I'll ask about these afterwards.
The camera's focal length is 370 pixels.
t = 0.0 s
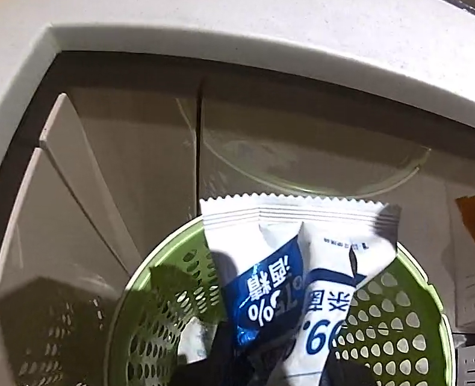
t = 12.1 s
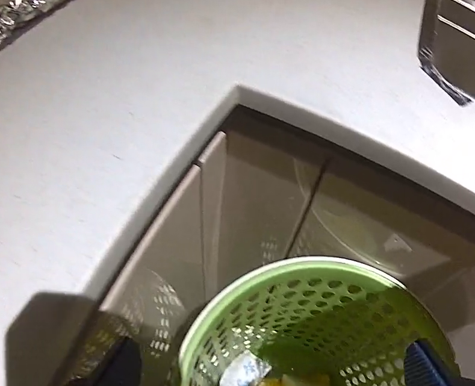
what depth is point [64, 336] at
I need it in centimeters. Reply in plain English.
14.2 cm or so.
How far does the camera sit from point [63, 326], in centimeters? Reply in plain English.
I'd say 14.0 cm.
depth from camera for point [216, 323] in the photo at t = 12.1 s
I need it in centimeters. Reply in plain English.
Roughly 31.1 cm from the viewpoint.
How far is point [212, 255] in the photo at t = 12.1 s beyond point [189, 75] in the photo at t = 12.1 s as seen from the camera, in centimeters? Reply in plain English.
Around 19.9 cm, I think.
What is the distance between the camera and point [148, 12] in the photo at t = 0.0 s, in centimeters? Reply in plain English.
I'd say 14.7 cm.
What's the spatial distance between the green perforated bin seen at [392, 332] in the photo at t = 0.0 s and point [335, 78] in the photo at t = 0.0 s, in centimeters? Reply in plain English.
Straight line: 25.8 cm.
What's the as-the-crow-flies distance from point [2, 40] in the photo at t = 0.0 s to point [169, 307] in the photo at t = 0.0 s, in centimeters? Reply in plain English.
roughly 26.1 cm
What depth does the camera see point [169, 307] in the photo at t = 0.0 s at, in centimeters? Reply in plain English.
Roughly 32.3 cm.
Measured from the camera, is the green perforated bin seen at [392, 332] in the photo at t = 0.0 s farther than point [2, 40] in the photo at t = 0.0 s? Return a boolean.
true
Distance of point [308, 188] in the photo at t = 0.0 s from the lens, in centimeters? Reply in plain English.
Around 28.1 cm.
